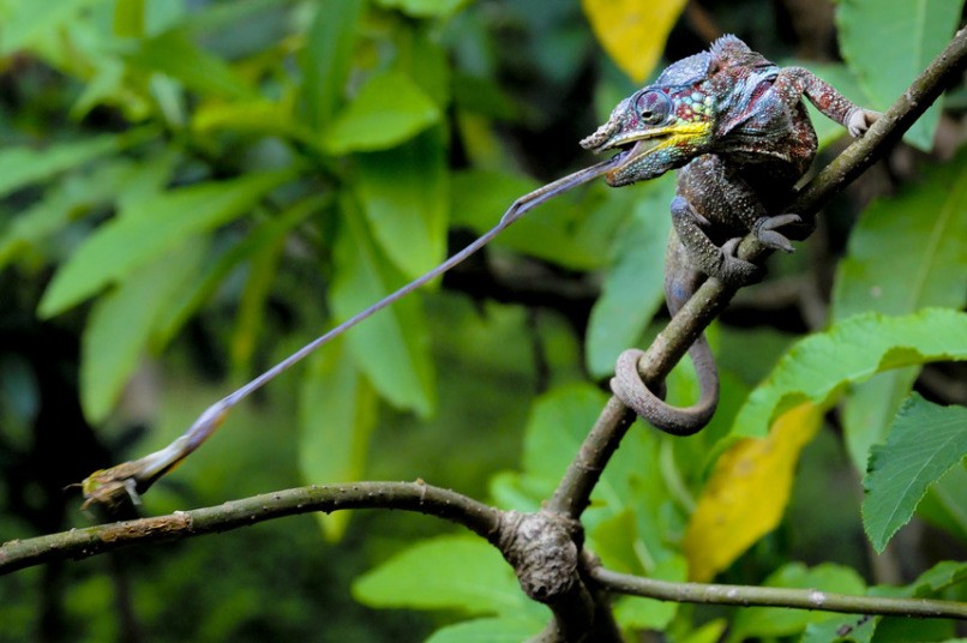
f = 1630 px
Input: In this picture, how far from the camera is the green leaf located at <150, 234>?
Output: 63.5 cm.
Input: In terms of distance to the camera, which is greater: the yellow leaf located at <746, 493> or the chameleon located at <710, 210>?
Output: The yellow leaf.
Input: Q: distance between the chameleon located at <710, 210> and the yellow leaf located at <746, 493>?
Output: 15.3 cm.
